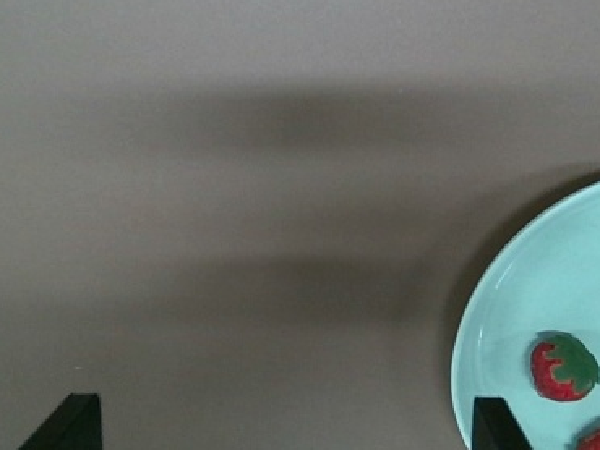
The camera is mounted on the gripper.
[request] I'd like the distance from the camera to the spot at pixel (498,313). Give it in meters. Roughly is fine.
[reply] 0.31
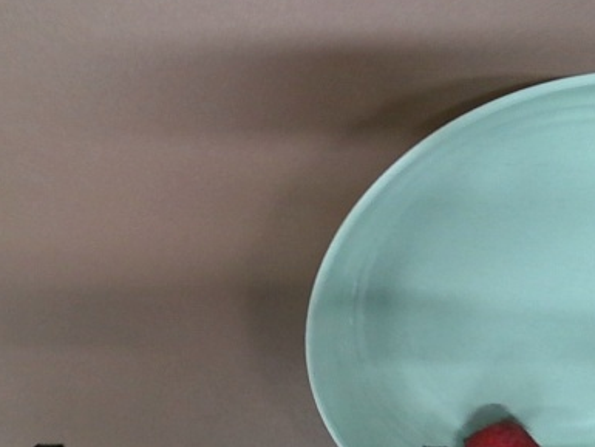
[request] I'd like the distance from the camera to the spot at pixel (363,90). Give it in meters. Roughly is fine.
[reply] 0.21
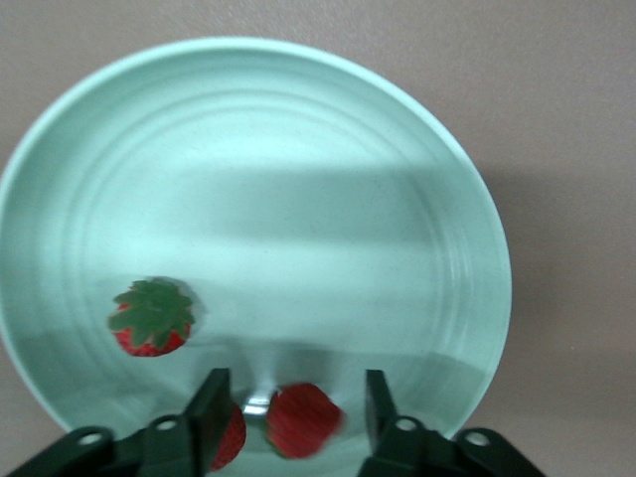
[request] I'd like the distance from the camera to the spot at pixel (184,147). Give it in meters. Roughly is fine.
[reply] 0.15
